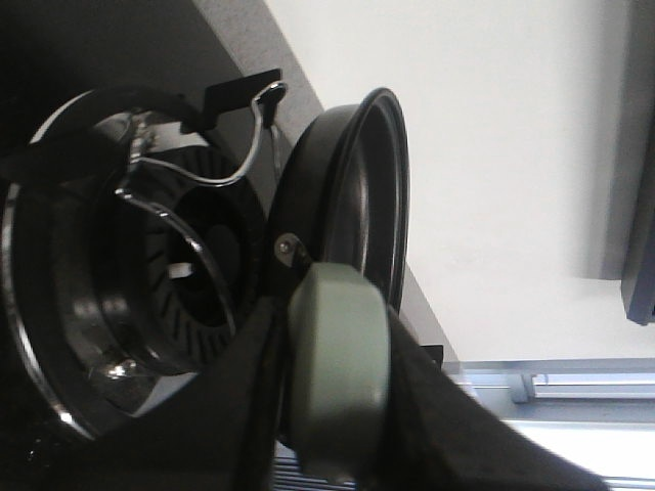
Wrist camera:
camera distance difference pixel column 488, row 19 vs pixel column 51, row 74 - 20.9cm
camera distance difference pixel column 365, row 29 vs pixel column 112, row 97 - 21.7cm
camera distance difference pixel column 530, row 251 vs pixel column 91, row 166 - 57.1cm
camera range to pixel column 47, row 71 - 21.0cm
